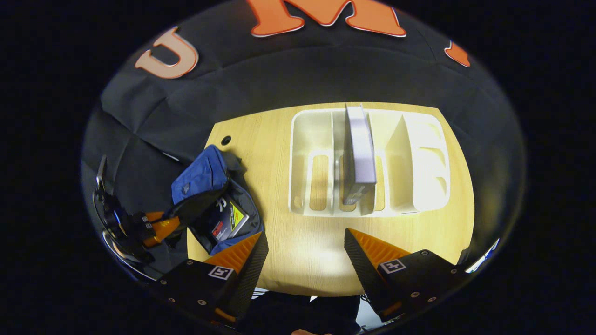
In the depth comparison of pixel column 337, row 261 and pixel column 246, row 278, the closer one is pixel column 246, row 278.
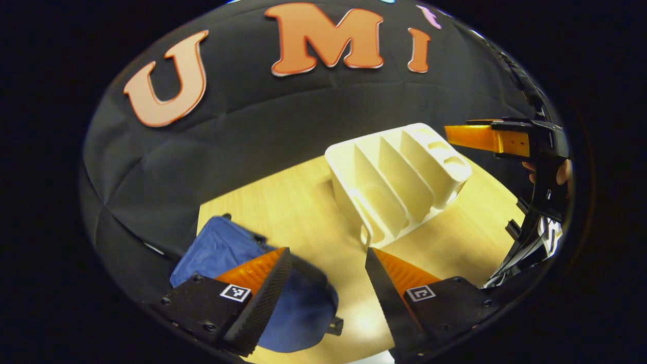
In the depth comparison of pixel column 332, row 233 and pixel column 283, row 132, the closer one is pixel column 332, row 233.
